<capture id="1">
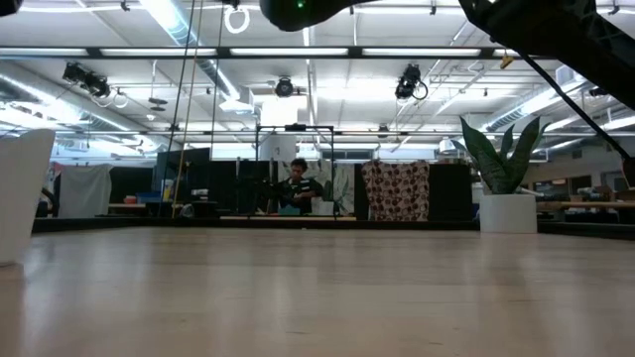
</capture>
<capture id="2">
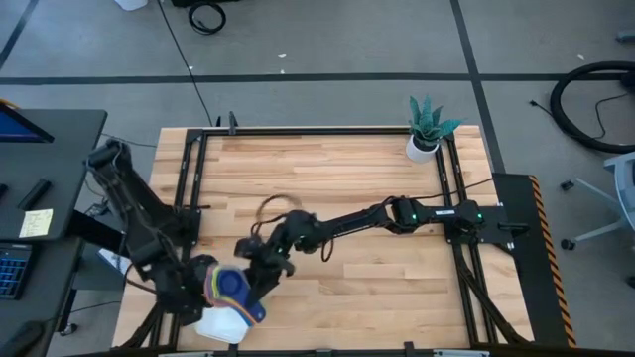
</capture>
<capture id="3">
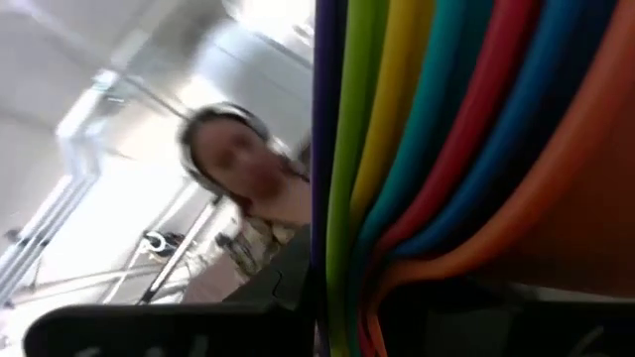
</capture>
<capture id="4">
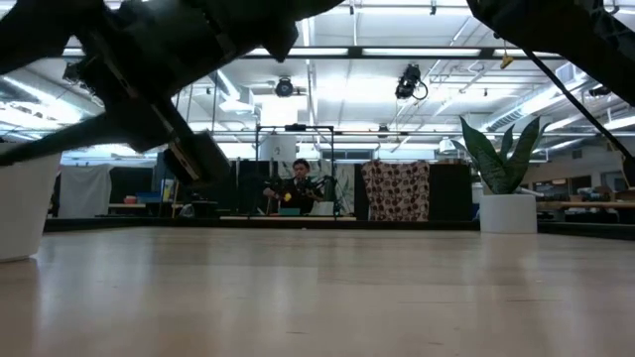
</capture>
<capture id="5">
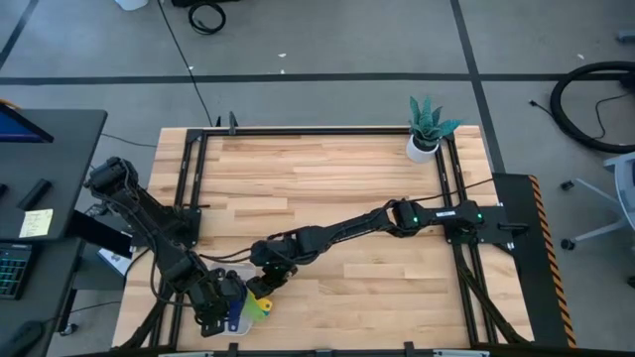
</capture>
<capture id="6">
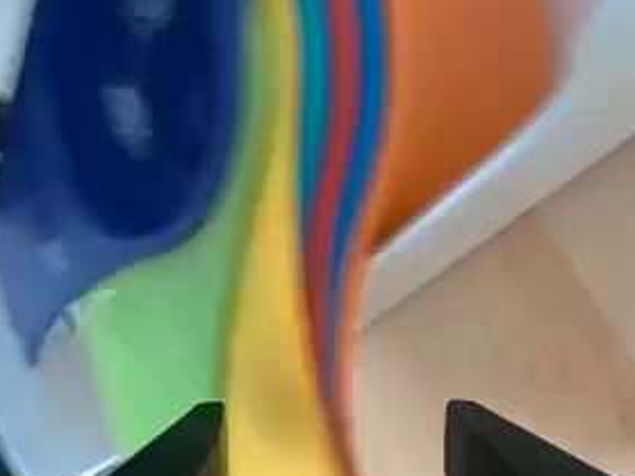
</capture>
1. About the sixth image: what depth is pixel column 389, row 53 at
3.9 in
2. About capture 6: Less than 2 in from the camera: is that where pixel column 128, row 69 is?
no
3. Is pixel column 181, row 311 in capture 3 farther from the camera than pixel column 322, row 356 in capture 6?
no
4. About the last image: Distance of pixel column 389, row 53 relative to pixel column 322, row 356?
1.6 in
